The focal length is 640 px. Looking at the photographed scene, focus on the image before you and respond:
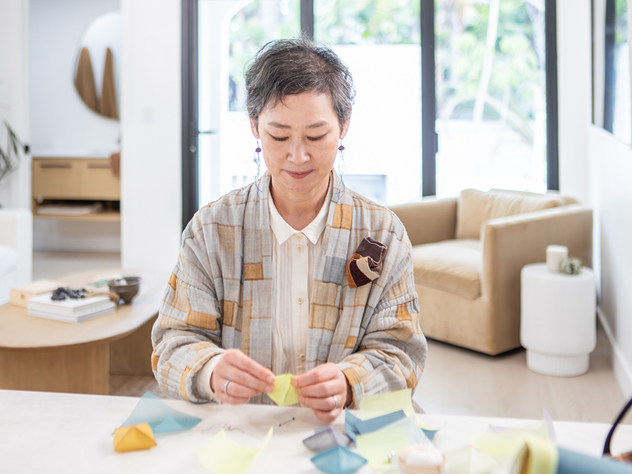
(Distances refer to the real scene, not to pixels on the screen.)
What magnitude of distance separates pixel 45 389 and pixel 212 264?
1.45m

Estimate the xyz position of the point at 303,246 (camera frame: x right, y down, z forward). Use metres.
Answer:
(-0.02, 0.02, 1.23)

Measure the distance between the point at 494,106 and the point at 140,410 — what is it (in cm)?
425

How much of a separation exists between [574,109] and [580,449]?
396 centimetres

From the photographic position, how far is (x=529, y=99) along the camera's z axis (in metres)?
4.62

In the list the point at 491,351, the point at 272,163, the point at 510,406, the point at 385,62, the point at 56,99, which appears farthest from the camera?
the point at 56,99

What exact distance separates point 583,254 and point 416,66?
2046 mm

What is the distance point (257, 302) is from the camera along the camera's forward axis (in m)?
1.20

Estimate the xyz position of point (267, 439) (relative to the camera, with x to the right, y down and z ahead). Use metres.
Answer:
(-0.07, 0.28, 0.87)

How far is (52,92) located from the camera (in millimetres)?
6162

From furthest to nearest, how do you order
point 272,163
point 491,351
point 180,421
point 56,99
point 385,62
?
1. point 56,99
2. point 385,62
3. point 491,351
4. point 272,163
5. point 180,421

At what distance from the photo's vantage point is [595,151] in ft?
12.6

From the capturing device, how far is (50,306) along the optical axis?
2415 mm

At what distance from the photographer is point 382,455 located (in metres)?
0.84

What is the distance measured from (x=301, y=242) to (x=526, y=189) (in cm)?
380

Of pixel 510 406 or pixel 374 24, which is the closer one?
pixel 510 406

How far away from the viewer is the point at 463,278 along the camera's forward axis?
323 cm

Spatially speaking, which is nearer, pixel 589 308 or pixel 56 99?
pixel 589 308

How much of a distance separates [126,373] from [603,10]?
299cm

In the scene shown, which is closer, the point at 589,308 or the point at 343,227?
the point at 343,227

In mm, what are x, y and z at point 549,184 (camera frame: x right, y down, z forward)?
(1681, -378, 4556)

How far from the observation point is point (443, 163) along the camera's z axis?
4816 mm

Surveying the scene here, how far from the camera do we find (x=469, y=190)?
4.09 metres
